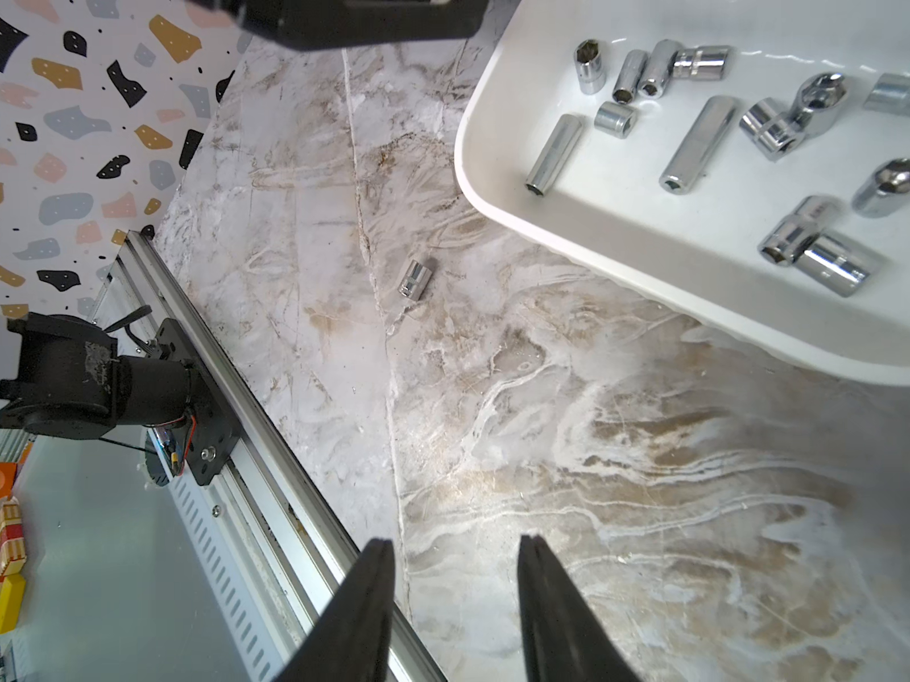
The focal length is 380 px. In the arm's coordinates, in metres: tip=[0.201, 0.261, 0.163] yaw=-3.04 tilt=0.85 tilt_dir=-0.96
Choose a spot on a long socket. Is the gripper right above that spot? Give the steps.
Long socket: pixel (687, 164)
Where the gripper would land: (584, 493)
Offset right in the image ~ 0.074 m
Offset up in the image ~ 0.174 m
Image right, in the arm's axes = (cos(yaw), sin(yaw)) = (cos(-3.04), sin(-3.04)) = (-0.995, -0.101)
Image up, in the arm's axes = (-sin(yaw), cos(yaw)) = (0.101, -0.995)
Move = offset right * image right + offset up * image up = 0.074 * (-0.995, -0.101) + 0.174 * (0.101, -0.995) = (-0.056, -0.181) m
New position = tip + move = (0.201, 0.261) + (-0.056, -0.181) = (0.145, 0.080) m
Length of the move = sqrt((-0.056)**2 + (-0.181)**2) = 0.189 m
Lined up (within 0.02 m)? 0.189 >= 0.02, so no
